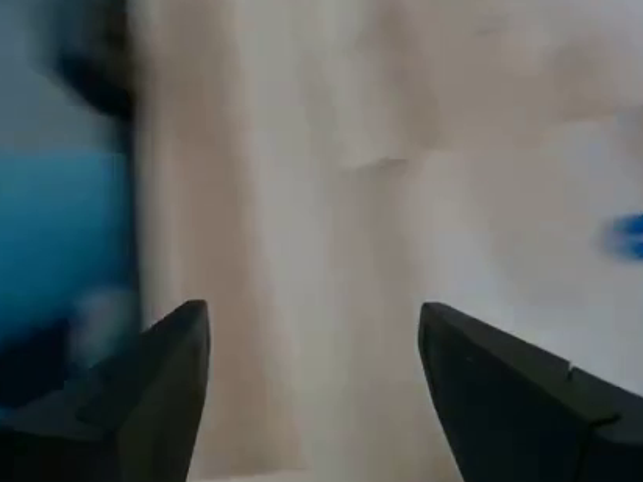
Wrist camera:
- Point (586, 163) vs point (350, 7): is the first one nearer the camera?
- yes
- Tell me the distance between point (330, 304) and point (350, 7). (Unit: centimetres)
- 15.2 cm
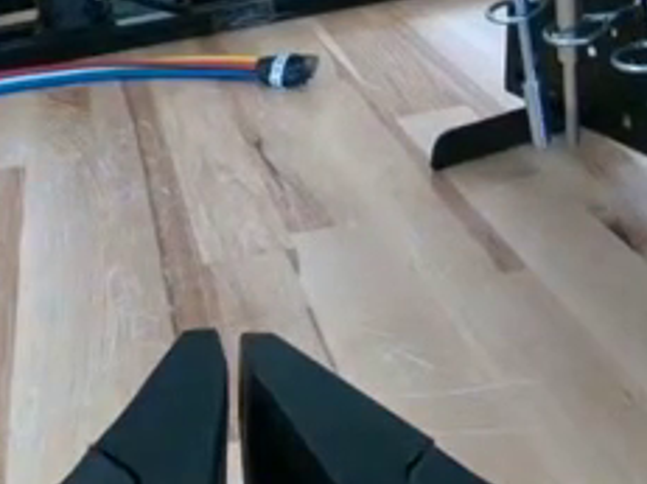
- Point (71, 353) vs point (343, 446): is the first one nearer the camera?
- no
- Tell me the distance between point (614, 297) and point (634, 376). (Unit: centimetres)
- 4.8 cm
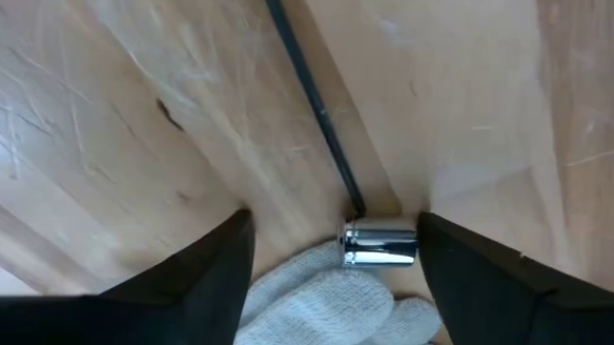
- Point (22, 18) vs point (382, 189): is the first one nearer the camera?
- yes
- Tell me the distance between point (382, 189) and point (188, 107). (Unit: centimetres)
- 5.6 cm
